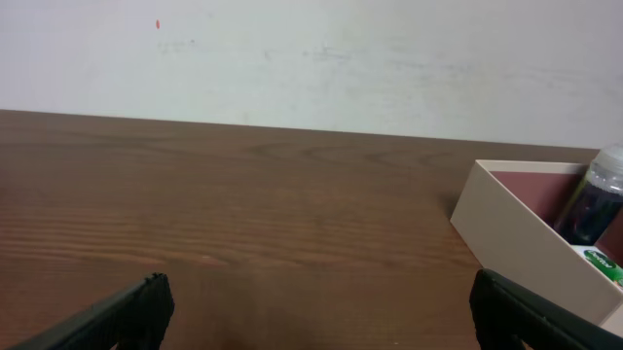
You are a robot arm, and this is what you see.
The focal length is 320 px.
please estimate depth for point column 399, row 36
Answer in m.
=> 0.538 m
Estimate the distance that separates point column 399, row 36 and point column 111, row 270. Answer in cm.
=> 52.9 cm
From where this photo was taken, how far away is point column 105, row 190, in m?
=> 0.392 m
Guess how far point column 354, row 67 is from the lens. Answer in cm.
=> 56.1 cm
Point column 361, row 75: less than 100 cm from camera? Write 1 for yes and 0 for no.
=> 1
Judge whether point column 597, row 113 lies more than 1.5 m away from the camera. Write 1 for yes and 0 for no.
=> 0
